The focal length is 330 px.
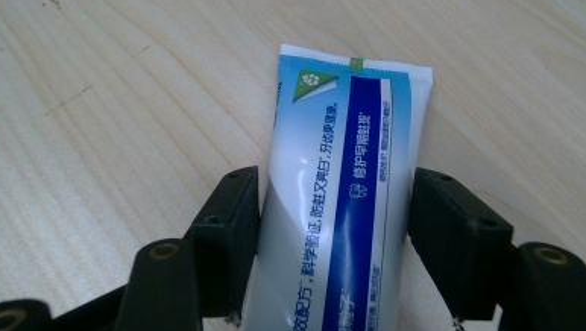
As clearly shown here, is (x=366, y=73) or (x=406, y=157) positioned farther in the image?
(x=366, y=73)

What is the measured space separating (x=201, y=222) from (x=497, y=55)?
13.8cm

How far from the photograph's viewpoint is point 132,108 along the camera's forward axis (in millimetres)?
125

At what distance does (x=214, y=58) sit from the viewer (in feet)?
0.431

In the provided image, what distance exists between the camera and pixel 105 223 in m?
0.113

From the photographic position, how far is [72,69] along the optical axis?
0.128 meters

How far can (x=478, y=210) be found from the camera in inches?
2.75

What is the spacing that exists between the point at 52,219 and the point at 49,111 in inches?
1.59

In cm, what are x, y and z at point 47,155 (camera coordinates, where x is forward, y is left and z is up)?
(11.9, 8.7, 0.3)

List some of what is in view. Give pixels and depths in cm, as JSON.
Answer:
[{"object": "toothpaste tube", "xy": [339, 205], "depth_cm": 9.4}]

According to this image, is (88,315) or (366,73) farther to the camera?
(366,73)

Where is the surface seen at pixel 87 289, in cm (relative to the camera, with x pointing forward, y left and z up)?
(10.7, 6.6, -4.0)

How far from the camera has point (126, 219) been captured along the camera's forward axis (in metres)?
0.114

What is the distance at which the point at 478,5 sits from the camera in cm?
14.2

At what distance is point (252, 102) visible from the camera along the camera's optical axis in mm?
127

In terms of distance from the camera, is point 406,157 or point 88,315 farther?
point 406,157

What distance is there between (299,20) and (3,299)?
5.62 inches

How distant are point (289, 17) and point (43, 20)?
9.8 cm
